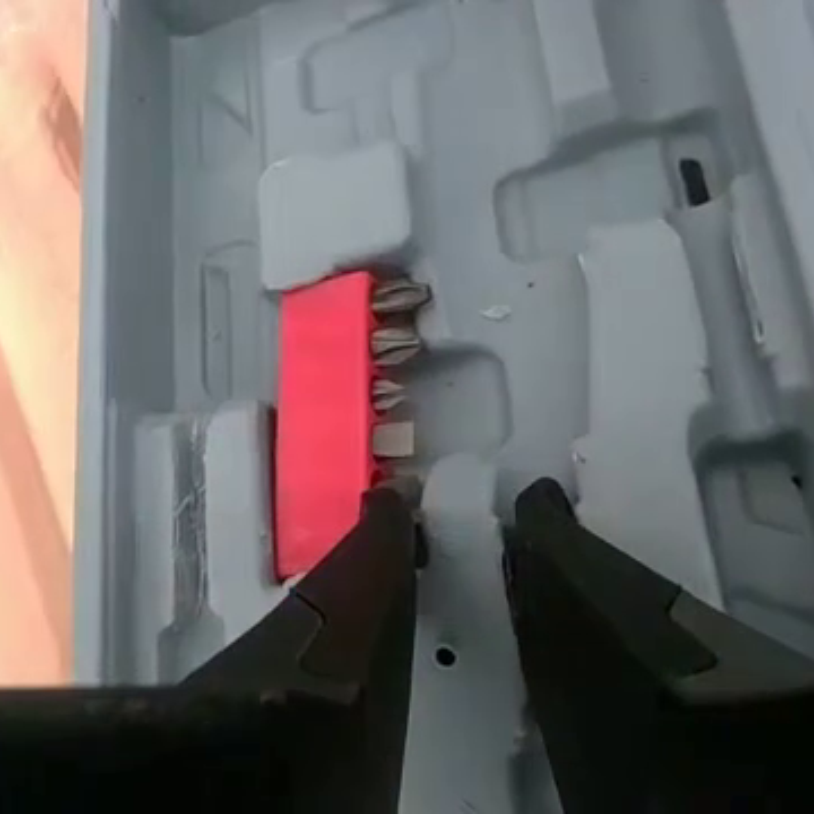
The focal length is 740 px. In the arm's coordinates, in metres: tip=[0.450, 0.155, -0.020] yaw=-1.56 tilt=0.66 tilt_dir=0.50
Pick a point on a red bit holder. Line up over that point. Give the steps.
Red bit holder: at (326, 471)
Where the gripper would land: (473, 534)
Gap right in the picture ≈ -0.023 m
Gap up in the picture ≈ 0.010 m
Picture right, in the arm's axes = (cos(yaw), sin(yaw)) = (cos(-1.56), sin(-1.56)) = (0.011, -1.000)
Picture up, in the arm's axes = (-sin(yaw), cos(yaw)) = (1.000, 0.011)
Move = gap right × picture right + gap up × picture up = -0.023 × (0.011, -1.000) + 0.010 × (1.000, 0.011) = (0.010, 0.023) m
New position = tip + move = (0.450, 0.155) + (0.010, 0.023) = (0.460, 0.178) m
Length of the move = √(0.010² + 0.023²) = 0.025 m
Lined up before moving (within 0.02 m)? 0.025 ≥ 0.02, so no
